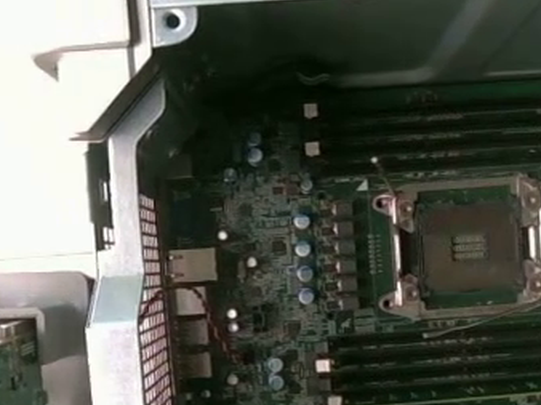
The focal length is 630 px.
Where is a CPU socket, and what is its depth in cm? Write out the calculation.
Location: (466, 234)
Edges: (393, 251), (539, 243)
Apparent size = √((539 - 393)² + (251 - 243)²) = 146 px
Physical size ≈ 8.0 cm
Distance from the camera = focal length · physical size / apparent size = 630 · 8.0 / 146 = 34.5 cm
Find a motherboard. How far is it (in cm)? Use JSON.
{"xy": [445, 295], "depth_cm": 35.1}
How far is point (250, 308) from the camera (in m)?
0.349
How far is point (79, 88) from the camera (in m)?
0.203
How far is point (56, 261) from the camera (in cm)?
36.9
